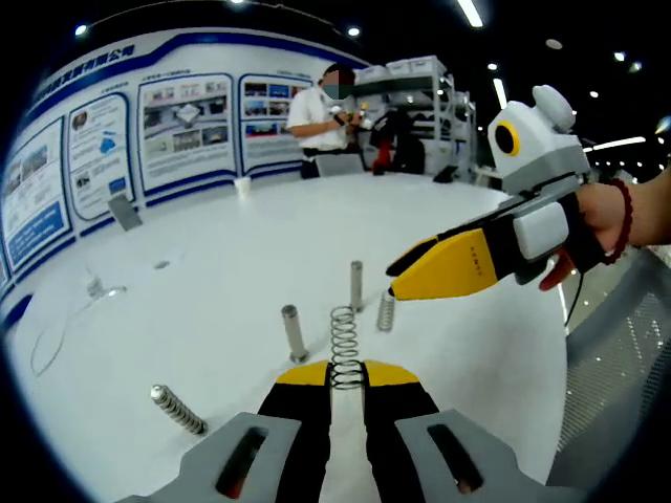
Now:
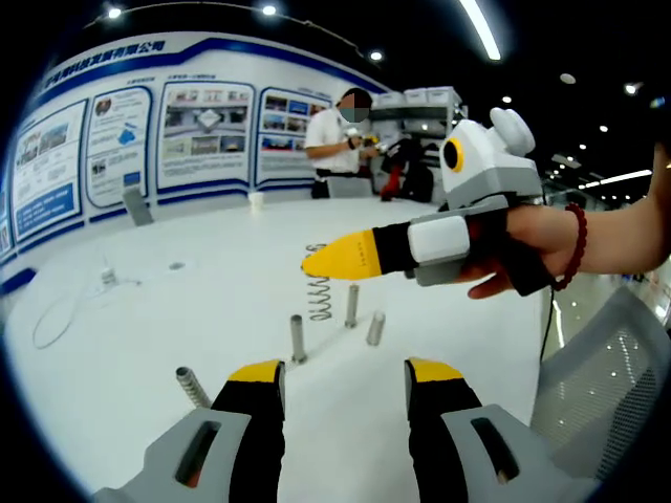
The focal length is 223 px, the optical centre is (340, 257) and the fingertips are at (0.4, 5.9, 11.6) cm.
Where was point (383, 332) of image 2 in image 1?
[394, 315]
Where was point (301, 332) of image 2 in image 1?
[297, 325]
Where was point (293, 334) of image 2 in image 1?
[287, 329]
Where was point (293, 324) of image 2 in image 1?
[285, 317]
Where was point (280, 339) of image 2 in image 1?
[275, 334]
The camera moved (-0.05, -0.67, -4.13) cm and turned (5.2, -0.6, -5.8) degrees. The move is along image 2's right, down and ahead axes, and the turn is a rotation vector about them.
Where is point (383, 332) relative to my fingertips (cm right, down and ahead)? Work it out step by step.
Same point in image 1: (394, 315)
Lens distortion: too large to triangulate
Estimated depth ≈ 26.7 cm
Right of the camera ≈ 5.4 cm
Down from the camera ≈ 9.6 cm
From the fingertips = (right, down, depth) - fingertips = (5.4, 9.6, 26.7) - (0.4, 5.9, 11.6) = (5.0, 3.7, 15.1) cm
Would the fingertips close on that exact spot? no
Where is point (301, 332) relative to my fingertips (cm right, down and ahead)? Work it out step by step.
Same point in image 1: (297, 325)
Lens distortion: too large to triangulate
Estimated depth ≈ 20.0 cm
Right of the camera ≈ -3.7 cm
Down from the camera ≈ 7.2 cm
From the fingertips = (right, down, depth) - fingertips = (-3.7, 7.2, 20.0) - (0.4, 5.9, 11.6) = (-4.1, 1.3, 8.4) cm
Would the fingertips close on that exact spot? no
